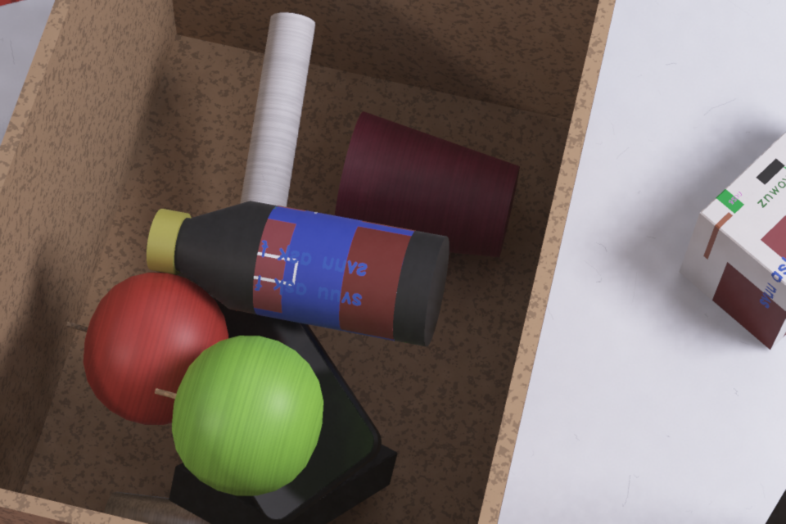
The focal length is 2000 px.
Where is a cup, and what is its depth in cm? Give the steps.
Pixel: (426, 186)
Edge pixels: (345, 162), (509, 214)
Apparent size = √((509 − 345)² + (214 − 162)²) = 172 px
Actual size ≈ 9.3 cm
Depth = focal length × actual size / apparent size = 2000 × 9.3 / 172 = 108.1 cm
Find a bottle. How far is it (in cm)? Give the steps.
Pixel: (309, 268)
Edge pixels: (148, 237), (442, 292)
Apparent size = √((442 − 148)² + (292 − 237)²) = 299 px
Actual size ≈ 14.1 cm
Depth = focal length × actual size / apparent size = 2000 × 14.1 / 299 = 94.3 cm
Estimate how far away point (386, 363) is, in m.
1.112
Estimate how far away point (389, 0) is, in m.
1.116
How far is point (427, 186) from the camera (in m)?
1.083
